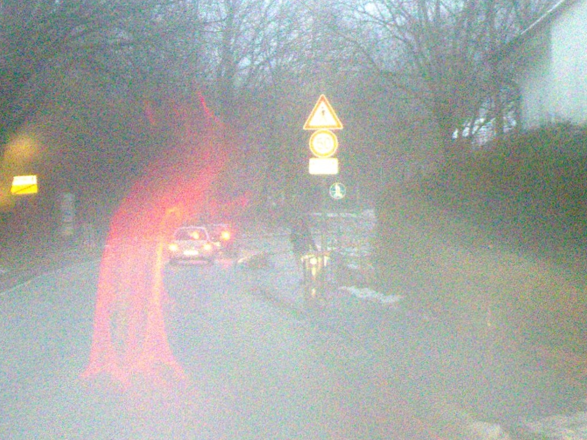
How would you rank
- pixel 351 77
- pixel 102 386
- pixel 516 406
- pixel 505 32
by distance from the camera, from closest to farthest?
1. pixel 516 406
2. pixel 102 386
3. pixel 351 77
4. pixel 505 32

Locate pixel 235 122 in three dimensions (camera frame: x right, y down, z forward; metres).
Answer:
(-1.24, -2.06, 43.00)

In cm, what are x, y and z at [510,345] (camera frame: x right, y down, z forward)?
(242, 140, 2266)

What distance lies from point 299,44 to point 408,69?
2361mm

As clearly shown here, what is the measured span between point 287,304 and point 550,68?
8.21 meters

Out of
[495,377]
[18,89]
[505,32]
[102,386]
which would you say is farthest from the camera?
[18,89]

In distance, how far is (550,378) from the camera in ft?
59.5

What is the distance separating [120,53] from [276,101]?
23865mm

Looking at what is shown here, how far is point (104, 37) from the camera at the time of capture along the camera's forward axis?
6703cm

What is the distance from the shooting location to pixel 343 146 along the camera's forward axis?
4308cm

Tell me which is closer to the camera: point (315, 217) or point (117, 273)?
point (315, 217)

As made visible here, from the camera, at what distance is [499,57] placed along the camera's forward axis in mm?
47567

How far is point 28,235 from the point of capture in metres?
67.5

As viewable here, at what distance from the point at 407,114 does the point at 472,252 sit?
1742 centimetres

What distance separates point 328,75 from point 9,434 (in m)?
29.1

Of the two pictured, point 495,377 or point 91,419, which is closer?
point 91,419

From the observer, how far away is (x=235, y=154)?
43.1m

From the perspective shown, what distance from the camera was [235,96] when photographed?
4307 centimetres

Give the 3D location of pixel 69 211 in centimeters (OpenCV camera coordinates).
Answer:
(-751, -29, 6761)

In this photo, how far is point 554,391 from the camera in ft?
55.1

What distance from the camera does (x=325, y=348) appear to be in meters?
43.2

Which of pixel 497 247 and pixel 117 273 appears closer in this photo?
pixel 497 247

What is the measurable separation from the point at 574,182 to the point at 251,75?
24808mm
